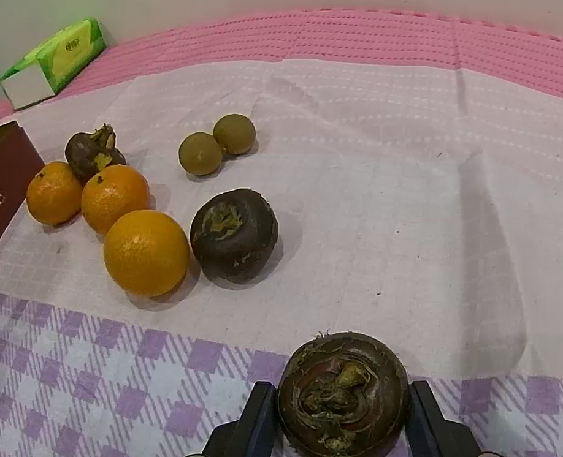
the point at (276, 444) vs the point at (338, 80) nearer: The point at (276, 444).
closer: the point at (209, 302) or the point at (468, 447): The point at (468, 447).
estimated depth of the point at (252, 169): 204 millimetres.
range to the point at (41, 244): 204 millimetres.
the point at (209, 302) ↔ the point at (338, 80) distance: 187 millimetres.
the point at (40, 215) camera depth: 198 millimetres.
